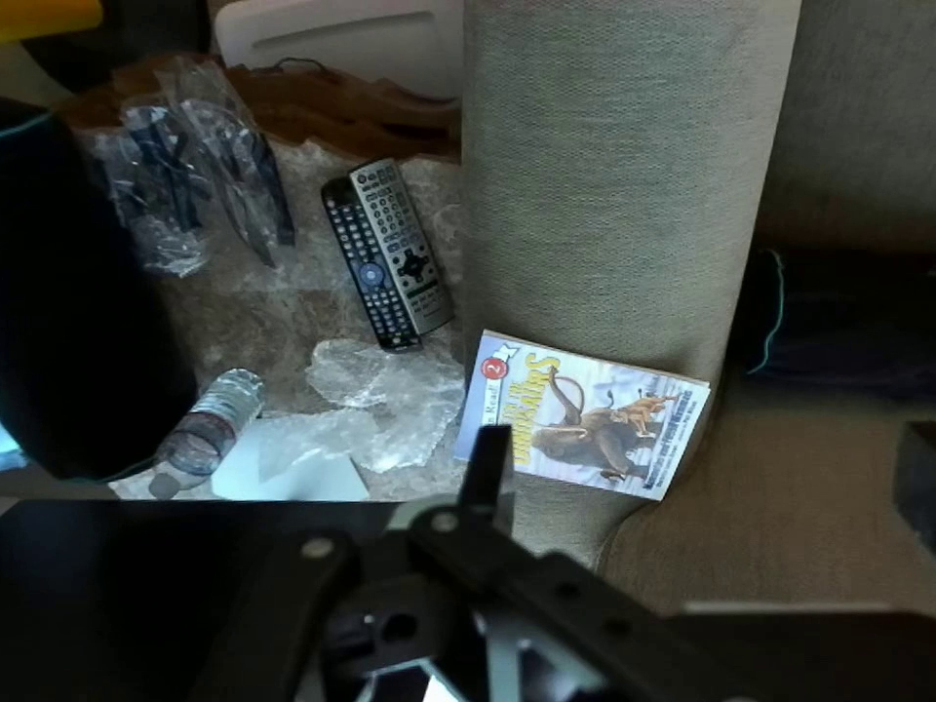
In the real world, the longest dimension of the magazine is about 23.5 centimetres.
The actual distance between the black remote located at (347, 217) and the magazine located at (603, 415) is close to 33.5 centimetres.
